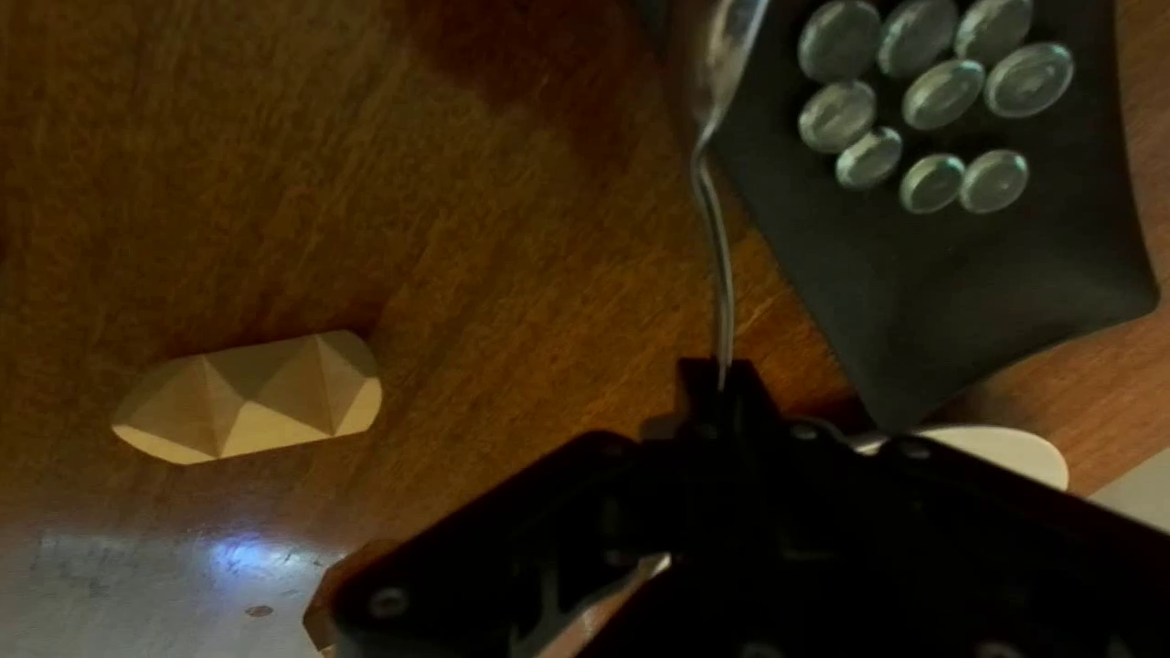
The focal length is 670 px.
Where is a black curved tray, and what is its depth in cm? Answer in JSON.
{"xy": [948, 291], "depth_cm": 22.5}
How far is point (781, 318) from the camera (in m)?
0.246
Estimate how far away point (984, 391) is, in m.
0.308
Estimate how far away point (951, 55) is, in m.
0.171
